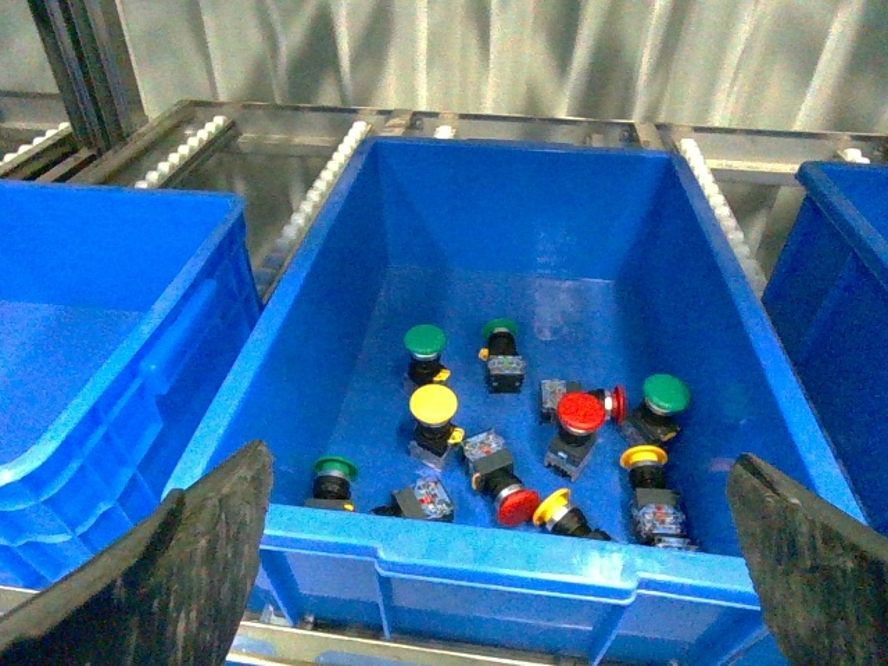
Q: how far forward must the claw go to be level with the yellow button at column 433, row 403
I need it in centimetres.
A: 28.5
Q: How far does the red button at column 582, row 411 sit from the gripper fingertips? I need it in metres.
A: 0.353
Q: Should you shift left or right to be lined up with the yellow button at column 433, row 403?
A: left
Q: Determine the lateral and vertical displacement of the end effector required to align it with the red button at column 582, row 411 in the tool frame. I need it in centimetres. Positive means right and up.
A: [10.1, -19.9]
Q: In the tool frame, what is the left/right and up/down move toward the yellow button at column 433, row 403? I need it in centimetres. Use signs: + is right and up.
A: [-1.6, -19.9]
